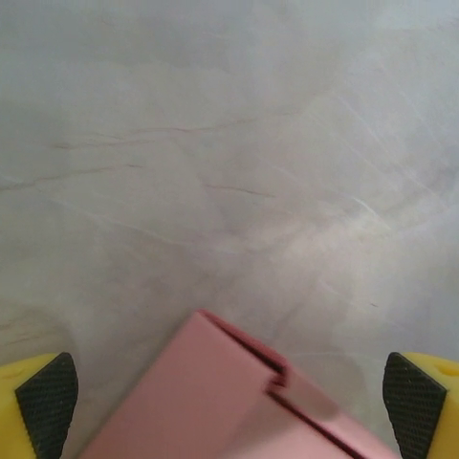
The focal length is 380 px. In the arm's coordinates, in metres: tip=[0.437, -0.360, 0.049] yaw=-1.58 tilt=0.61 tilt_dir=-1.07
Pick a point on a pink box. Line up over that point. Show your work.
Pink box: pixel (181, 415)
Where the gripper would land: (203, 350)
Error right in the image ≈ -0.011 m
Error up in the image ≈ -0.011 m
Image right, in the arm's axes = (cos(yaw), sin(yaw)) = (cos(-1.58), sin(-1.58)) = (-0.009, -1.000)
Image up, in the arm's axes = (-sin(yaw), cos(yaw)) = (1.000, -0.009)
Move = error right * image right + error up * image up = -0.011 * (-0.009, -1.000) + (-0.011) * (1.000, -0.009) = (-0.011, 0.011) m
Goal = tip + move = (0.437, -0.360) + (-0.011, 0.011) = (0.426, -0.349) m
Length of the move = sqrt((-0.011)^2 + 0.011^2) = 0.016 m
Lined up to begin with (within 0.02 m)? 0.016 < 0.02, so yes
